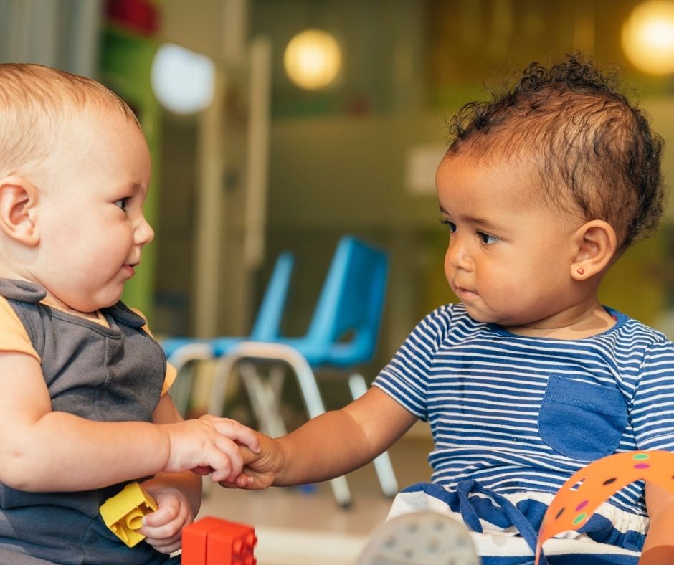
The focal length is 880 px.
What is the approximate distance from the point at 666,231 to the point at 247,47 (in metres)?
2.47

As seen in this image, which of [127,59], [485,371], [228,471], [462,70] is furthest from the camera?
[462,70]

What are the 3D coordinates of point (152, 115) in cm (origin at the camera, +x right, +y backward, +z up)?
(-80, -382, 72)

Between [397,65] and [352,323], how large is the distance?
2.60m

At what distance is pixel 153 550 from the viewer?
0.76m

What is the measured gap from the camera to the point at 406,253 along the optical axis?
484 cm

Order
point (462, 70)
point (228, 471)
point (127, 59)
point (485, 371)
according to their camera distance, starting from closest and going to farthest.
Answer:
point (228, 471), point (485, 371), point (127, 59), point (462, 70)

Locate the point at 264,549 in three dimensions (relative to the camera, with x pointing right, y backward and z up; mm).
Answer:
(-167, -2025, -612)

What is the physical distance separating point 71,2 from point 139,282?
1088 mm

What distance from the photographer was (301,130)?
5012 millimetres

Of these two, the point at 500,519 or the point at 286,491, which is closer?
the point at 500,519

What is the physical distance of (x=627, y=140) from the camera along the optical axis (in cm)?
89

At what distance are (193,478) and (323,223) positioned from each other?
4.17 metres

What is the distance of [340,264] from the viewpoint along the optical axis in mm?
2568

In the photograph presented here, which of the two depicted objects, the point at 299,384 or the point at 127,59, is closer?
the point at 127,59

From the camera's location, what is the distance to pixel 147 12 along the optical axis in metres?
3.74

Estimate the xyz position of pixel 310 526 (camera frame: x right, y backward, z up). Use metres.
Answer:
(-0.07, -2.21, -0.61)

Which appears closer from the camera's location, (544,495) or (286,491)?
(544,495)

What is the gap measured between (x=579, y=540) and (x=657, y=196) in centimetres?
39

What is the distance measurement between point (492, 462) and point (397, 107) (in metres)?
4.18

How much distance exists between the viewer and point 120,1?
3537 millimetres

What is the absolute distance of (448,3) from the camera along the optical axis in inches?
193

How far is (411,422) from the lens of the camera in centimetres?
98
